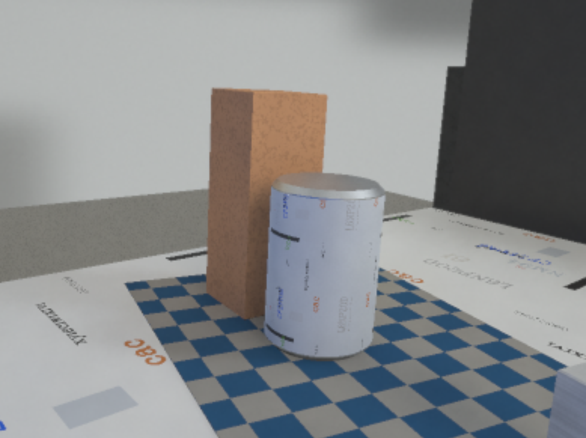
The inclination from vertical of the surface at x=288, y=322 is 0°.
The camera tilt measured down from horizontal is 14°.
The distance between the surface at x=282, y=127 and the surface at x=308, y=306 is 13 centimetres.
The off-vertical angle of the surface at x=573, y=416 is 0°.
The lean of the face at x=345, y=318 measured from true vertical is 0°.
